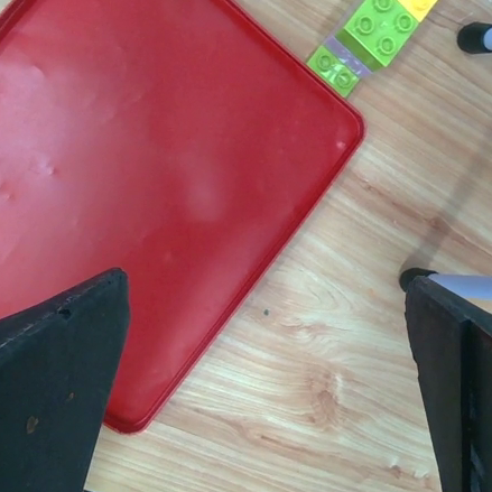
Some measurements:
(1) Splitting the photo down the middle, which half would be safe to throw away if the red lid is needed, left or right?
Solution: right
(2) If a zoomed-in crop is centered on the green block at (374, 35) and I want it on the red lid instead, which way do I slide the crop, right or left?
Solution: left
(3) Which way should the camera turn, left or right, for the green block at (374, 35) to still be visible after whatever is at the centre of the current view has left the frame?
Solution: right
